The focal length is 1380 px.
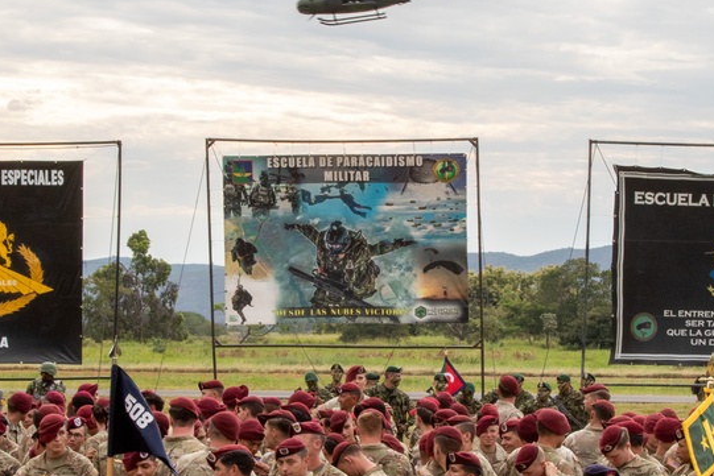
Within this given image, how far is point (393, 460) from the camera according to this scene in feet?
38.0

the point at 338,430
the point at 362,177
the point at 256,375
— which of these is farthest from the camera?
the point at 256,375

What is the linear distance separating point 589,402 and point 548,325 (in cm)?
2676

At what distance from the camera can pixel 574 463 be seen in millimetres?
11510

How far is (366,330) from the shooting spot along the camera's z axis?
32.9m

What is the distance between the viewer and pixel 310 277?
21760 mm

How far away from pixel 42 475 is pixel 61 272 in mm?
11214

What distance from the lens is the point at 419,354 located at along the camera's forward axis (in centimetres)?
5337

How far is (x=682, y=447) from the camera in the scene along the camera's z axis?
11.7m

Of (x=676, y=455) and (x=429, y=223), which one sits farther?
(x=429, y=223)

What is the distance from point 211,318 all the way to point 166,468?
1000 cm

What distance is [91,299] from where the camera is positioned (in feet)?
178

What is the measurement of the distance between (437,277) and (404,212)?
1.15m

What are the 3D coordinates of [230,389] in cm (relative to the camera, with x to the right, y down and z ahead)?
(-145, 174, 1579)

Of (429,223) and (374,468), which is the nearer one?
(374,468)

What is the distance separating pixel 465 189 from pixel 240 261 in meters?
3.76

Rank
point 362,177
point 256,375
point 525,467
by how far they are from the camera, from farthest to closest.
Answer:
point 256,375, point 362,177, point 525,467

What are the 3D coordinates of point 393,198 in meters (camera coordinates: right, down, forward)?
(0.58, -0.62, 21.57)

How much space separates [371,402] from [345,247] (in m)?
9.36

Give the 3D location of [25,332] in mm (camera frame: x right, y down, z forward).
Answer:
(-5261, 1514, 22014)

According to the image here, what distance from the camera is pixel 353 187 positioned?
70.8 feet

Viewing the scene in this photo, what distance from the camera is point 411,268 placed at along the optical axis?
21625 mm

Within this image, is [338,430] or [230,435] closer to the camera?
[230,435]
